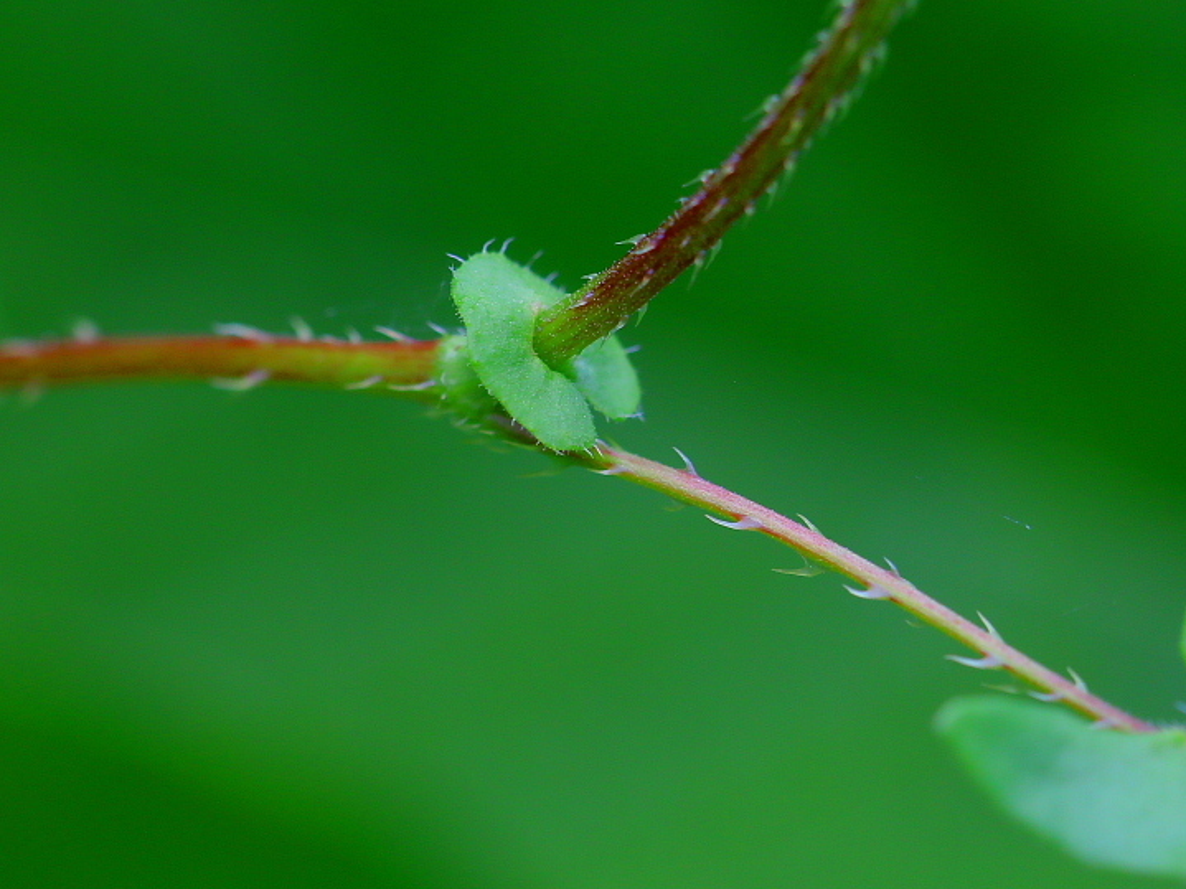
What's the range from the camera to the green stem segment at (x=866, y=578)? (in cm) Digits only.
6.0
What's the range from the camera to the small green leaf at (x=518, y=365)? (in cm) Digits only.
6.3
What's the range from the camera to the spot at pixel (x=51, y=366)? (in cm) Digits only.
7.1
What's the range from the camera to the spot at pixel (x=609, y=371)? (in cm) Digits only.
6.7
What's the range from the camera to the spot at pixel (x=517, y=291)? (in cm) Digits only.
6.4
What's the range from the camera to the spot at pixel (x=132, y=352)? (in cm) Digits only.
7.0
